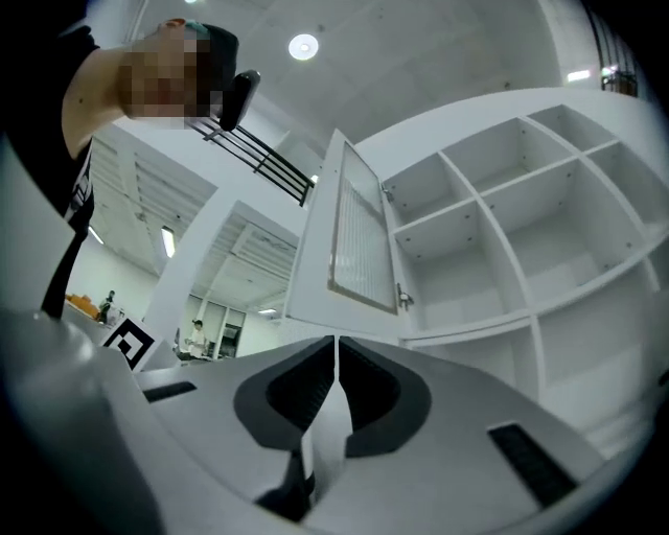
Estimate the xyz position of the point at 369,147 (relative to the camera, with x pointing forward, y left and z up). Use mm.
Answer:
(1544, -388, 1315)

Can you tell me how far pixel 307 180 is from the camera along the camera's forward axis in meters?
2.548

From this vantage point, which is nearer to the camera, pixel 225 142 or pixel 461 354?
pixel 461 354

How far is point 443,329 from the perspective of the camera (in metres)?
0.275

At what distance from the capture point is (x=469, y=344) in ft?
1.219

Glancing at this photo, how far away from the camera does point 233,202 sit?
4.190 ft

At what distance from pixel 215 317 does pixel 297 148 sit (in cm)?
655.5

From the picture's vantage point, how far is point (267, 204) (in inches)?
62.15

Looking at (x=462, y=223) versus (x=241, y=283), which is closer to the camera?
(x=462, y=223)

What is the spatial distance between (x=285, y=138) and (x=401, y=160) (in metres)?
3.270

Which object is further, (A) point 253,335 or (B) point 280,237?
(A) point 253,335

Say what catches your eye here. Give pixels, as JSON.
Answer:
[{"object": "cabinet door", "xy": [349, 234]}]

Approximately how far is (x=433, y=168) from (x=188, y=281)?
61.22 inches

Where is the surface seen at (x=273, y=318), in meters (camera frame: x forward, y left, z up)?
(6.119, 2.582, -2.296)

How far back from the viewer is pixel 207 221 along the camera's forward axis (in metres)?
1.054

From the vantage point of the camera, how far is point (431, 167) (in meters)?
0.542

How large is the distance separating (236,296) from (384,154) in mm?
5684

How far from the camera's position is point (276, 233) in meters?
1.764
